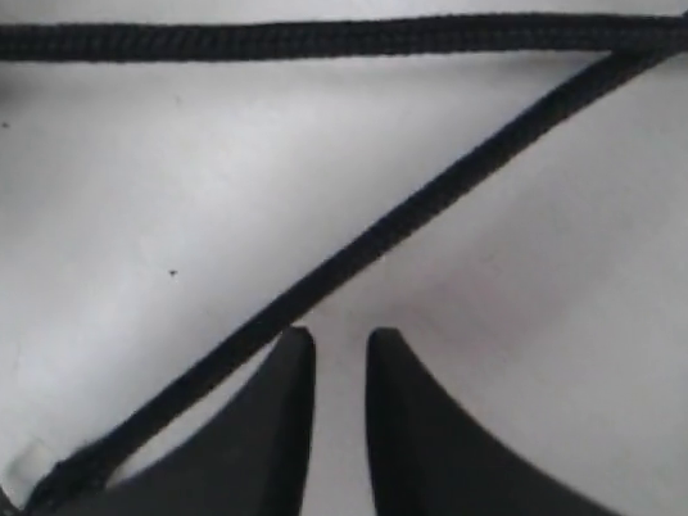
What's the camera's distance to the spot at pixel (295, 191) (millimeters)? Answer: 138 mm
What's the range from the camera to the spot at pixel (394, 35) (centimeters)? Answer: 11.9 cm
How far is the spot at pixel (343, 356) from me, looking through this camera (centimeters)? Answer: 14.5 cm
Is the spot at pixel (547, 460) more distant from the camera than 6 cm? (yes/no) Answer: yes
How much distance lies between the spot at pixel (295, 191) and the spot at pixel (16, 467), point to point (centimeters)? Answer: 9.6 cm
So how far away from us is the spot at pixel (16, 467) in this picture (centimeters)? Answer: 15.5 cm
